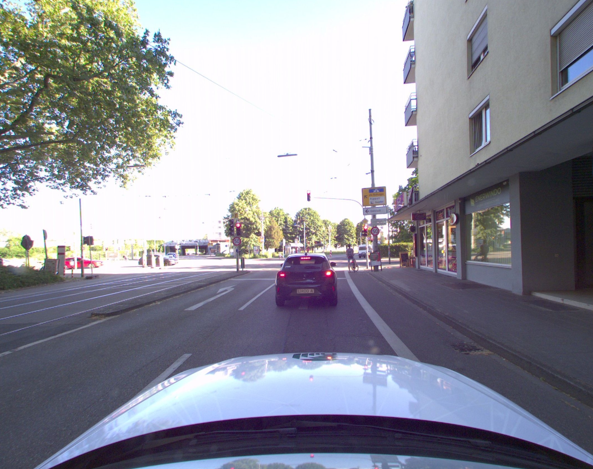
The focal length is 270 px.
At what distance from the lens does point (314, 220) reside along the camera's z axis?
246 feet

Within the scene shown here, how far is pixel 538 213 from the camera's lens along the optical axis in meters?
6.71

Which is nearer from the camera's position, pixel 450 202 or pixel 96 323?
pixel 96 323

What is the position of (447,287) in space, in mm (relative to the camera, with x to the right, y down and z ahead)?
(4904, 1687, 8387)

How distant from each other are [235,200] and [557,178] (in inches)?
2223

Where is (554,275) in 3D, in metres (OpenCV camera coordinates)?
(6.66, 1.03, 6.56)

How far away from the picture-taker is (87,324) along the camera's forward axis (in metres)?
5.84

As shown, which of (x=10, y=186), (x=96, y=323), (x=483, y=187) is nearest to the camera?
(x=96, y=323)

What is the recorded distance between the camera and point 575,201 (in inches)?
267

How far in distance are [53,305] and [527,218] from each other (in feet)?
44.3

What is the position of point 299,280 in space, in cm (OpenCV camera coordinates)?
(10, 118, 698)

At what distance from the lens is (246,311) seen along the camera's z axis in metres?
6.80

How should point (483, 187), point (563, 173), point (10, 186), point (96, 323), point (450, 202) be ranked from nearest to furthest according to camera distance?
point (96, 323), point (563, 173), point (483, 187), point (450, 202), point (10, 186)

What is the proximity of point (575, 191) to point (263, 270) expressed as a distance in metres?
17.3

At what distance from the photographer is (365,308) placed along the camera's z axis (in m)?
6.81

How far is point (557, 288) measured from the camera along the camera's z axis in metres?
6.52

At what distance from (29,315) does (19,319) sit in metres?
0.63

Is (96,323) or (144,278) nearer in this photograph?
(96,323)

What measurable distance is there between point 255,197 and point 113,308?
55370 mm

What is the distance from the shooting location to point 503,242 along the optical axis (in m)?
8.67

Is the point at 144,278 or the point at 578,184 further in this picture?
the point at 144,278

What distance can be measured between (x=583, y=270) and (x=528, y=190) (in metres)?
2.55

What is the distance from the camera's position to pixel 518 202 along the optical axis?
684 centimetres
